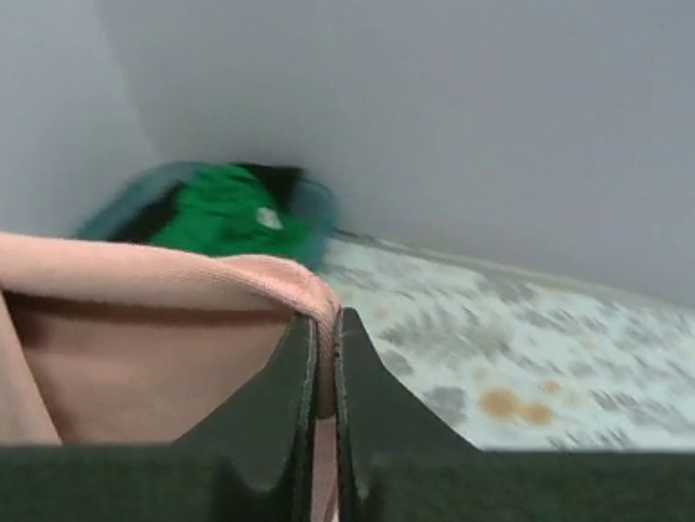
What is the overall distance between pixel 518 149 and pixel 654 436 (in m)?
0.32

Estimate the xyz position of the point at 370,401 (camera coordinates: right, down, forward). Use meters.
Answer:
(0.003, 0.018, 0.094)

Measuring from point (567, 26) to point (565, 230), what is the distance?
0.25 meters

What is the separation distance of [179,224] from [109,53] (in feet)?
0.93

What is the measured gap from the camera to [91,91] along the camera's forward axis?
1016mm

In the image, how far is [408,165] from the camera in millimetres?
880

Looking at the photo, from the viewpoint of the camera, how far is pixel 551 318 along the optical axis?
821mm

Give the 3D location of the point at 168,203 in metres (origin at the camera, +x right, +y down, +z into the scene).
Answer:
(-0.264, -0.086, 1.041)

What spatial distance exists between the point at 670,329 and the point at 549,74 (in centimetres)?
30.9

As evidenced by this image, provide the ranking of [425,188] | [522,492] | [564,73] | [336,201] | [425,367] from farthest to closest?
[336,201] > [425,188] > [425,367] > [564,73] > [522,492]

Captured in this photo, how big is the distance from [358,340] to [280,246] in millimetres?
835

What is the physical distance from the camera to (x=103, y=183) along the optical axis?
3.505 ft

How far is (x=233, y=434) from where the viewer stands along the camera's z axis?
0.08 m

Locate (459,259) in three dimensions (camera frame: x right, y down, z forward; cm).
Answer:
(14.5, -0.3, 92.9)

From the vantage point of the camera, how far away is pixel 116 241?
3.291 ft

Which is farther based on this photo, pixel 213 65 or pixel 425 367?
pixel 213 65

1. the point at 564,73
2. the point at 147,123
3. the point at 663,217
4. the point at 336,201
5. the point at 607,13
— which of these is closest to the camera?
the point at 607,13

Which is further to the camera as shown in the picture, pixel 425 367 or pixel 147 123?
pixel 147 123

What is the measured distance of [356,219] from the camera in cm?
99.9

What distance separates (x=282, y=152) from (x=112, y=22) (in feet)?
1.00

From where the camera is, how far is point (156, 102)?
1.05m

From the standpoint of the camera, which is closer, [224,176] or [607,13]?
[607,13]

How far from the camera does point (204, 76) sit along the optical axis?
96.2 centimetres
